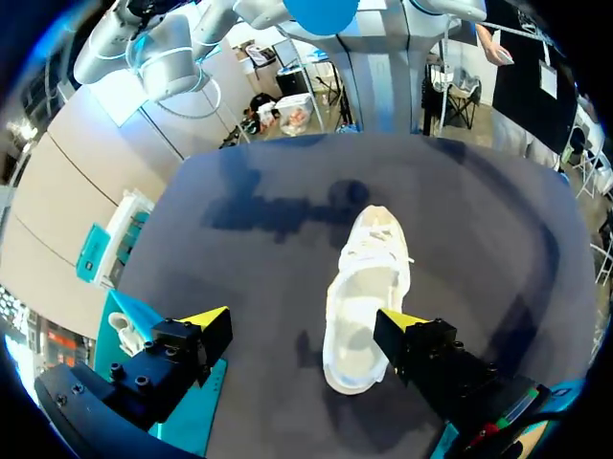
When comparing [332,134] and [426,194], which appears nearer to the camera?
[426,194]

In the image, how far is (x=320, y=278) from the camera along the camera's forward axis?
347mm

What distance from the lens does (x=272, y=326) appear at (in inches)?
12.86

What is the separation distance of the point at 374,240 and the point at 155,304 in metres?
0.57

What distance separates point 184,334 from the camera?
2.45 inches

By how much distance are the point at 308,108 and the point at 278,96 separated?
2.585ft

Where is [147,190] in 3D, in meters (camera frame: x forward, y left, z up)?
(1.552, 1.569, 0.437)

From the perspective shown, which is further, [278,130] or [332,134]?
[278,130]

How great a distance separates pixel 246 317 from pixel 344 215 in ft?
0.90

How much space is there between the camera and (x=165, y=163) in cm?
163.4

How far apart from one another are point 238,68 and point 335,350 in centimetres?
319.7

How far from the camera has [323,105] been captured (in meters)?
2.23

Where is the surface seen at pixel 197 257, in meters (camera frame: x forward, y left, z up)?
(0.464, 0.272, -0.060)

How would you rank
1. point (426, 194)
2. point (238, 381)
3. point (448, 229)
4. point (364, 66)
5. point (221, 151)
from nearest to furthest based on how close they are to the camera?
point (238, 381) < point (448, 229) < point (426, 194) < point (364, 66) < point (221, 151)

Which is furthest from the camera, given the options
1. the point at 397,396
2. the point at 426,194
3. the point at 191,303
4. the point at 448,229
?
the point at 191,303

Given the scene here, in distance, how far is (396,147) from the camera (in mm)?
454

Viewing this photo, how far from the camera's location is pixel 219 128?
2.13m

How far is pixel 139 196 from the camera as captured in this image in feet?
3.59

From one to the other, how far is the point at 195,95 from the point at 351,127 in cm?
185.6

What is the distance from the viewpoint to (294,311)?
0.33 meters

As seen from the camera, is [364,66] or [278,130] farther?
[278,130]

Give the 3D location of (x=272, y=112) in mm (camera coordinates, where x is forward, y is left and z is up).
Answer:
(2257, 414, 1577)

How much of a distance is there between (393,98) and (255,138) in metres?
2.04
